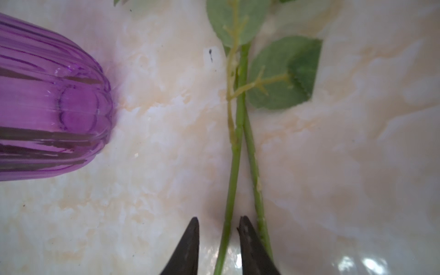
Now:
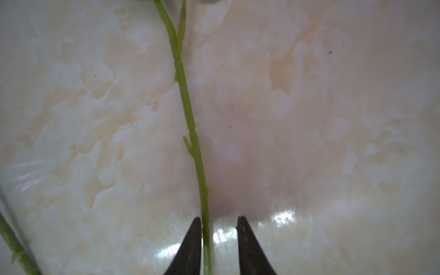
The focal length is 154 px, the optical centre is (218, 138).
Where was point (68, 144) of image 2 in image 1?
[360, 47]
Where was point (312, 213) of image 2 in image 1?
out of view
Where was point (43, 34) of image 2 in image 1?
out of view
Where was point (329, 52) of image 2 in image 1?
out of view
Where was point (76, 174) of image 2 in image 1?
[362, 89]
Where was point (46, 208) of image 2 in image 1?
[297, 134]
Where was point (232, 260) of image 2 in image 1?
out of view
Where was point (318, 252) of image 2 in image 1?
out of view
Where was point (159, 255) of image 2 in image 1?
out of view
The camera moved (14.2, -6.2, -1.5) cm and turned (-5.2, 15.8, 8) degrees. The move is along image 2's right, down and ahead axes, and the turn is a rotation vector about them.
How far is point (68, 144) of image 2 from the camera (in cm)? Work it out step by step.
Match in image 1: (360, 47)
Lens distortion: small, but non-square pixels can throw off triangulation
Depth by eye ~ 10.3 cm
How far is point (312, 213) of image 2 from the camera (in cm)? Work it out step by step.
Match in image 1: out of view, so can't triangulate
Depth by eye ~ 9.9 cm
